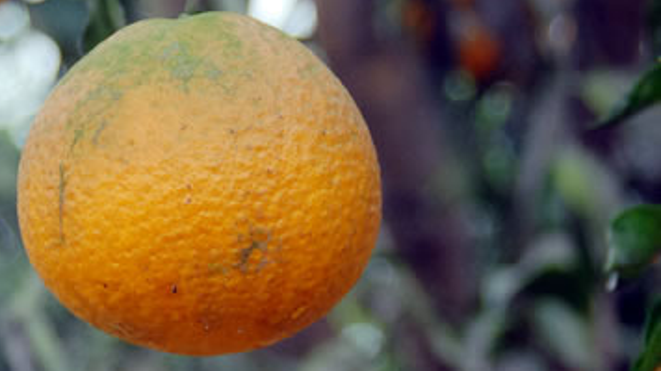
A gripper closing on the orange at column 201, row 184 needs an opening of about 7.5 centimeters.
